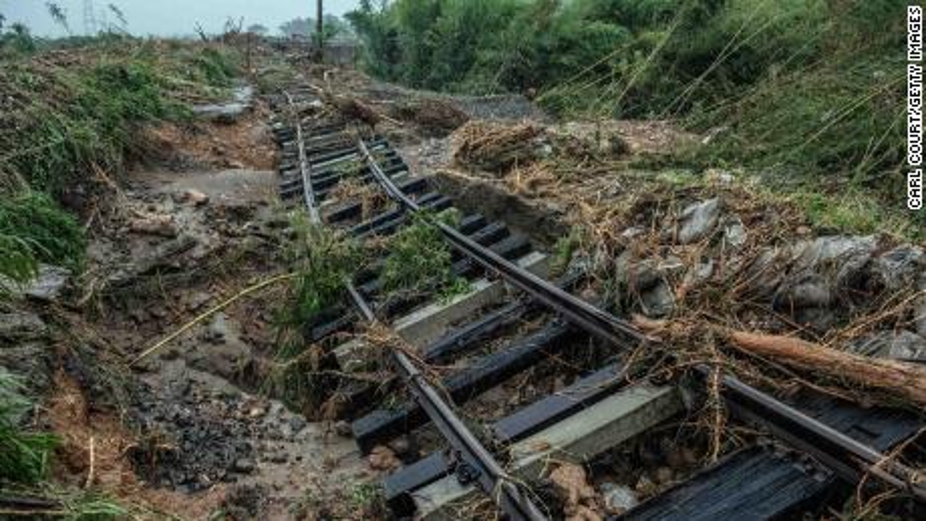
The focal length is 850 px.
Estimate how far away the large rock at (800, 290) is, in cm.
418.0
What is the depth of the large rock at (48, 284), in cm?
516.0
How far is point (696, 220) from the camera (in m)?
5.17
